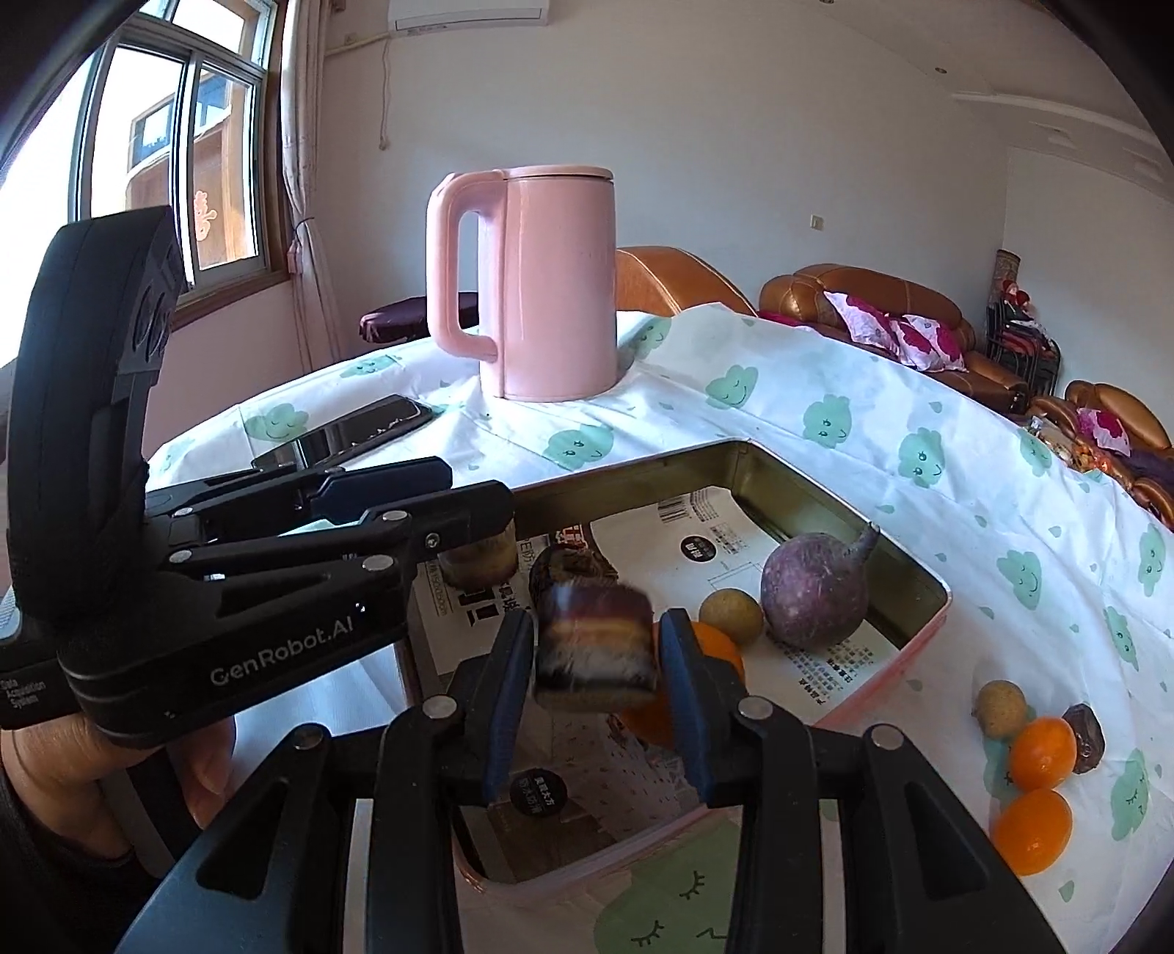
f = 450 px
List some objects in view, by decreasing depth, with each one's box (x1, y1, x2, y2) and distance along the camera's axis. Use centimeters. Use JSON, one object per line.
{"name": "brown leather sofa", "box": [759, 263, 1028, 414], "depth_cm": 215.8}
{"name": "pink floral pillow", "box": [904, 315, 966, 371], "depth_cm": 214.7}
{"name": "pink floral pillow", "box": [890, 316, 947, 372], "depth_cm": 198.7}
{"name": "pink floral pillow", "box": [823, 291, 900, 357], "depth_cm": 194.9}
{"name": "brown leather sofa", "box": [616, 246, 756, 317], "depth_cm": 121.3}
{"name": "pink electric kettle", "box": [426, 165, 619, 401], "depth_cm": 32.2}
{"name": "small brown round fruit", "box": [698, 589, 764, 647], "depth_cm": 17.2}
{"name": "purple round vegetable", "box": [761, 523, 880, 650], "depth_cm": 15.6}
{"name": "orange fruit", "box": [619, 622, 745, 749], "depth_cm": 13.1}

